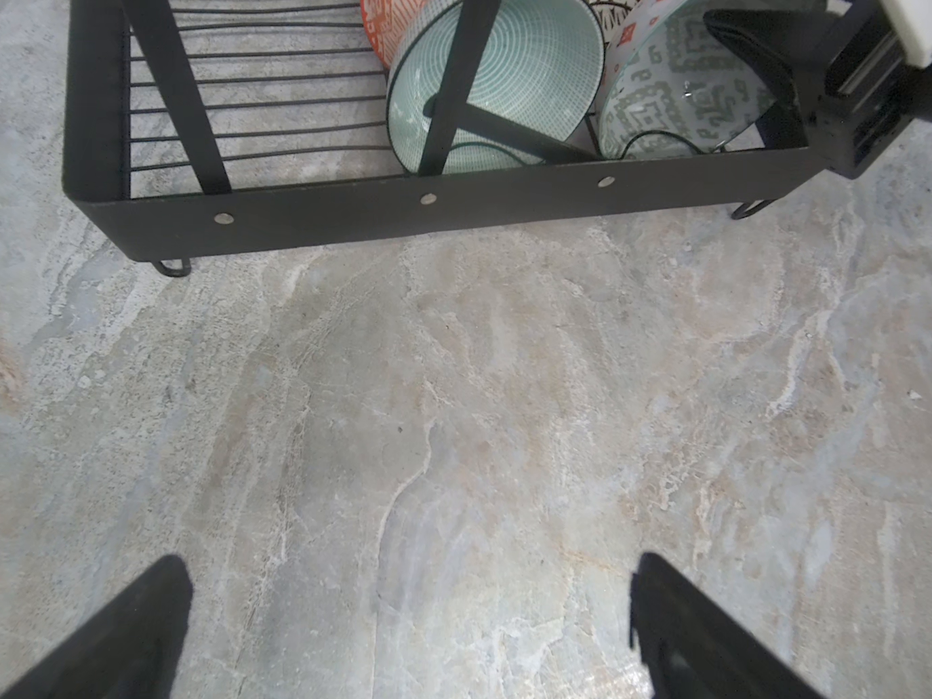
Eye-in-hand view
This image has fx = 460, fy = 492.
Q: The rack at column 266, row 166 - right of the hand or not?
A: no
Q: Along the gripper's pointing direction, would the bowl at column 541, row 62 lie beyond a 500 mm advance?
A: no
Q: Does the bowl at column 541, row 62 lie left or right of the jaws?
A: I'm going with right.
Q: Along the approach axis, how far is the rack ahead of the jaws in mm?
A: Still 227 mm.
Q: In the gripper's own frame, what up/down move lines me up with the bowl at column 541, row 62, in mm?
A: The gripper should go 92 mm up.
